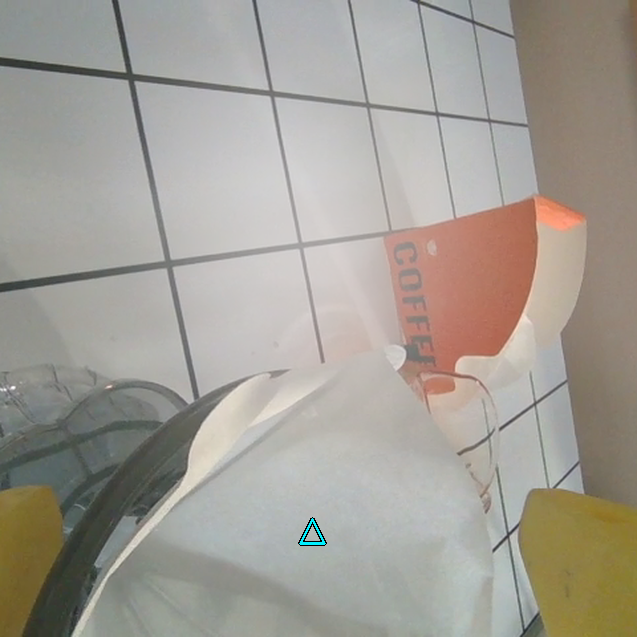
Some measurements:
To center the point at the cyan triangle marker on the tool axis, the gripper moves 0.5 centimeters right and 2.3 centimeters down.
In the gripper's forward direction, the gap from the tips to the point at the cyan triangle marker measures 1.7 centimeters.
